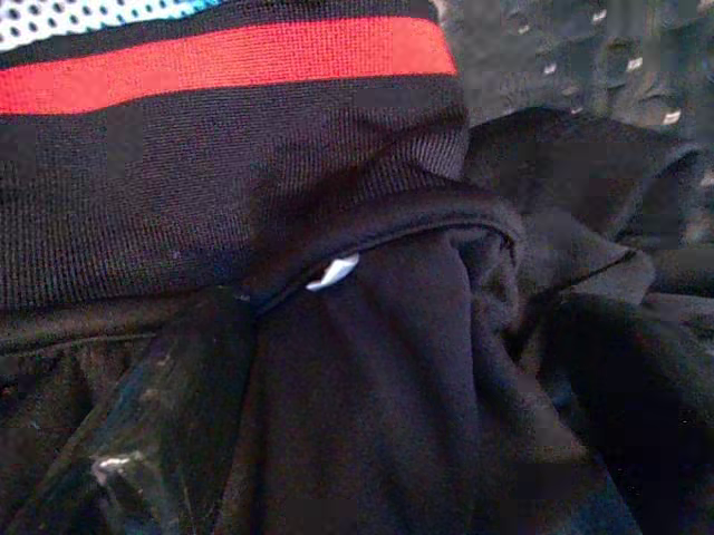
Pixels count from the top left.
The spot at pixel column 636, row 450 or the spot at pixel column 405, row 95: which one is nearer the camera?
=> It looks like the spot at pixel column 636, row 450 is nearer.
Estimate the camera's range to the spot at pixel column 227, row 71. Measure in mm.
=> I'd say 110 mm.
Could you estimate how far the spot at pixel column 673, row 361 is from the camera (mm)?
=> Depth: 67 mm.
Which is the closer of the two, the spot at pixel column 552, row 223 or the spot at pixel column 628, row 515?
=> The spot at pixel column 628, row 515 is nearer the lens.
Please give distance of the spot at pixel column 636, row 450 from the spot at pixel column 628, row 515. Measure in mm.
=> Somewhere around 11 mm.
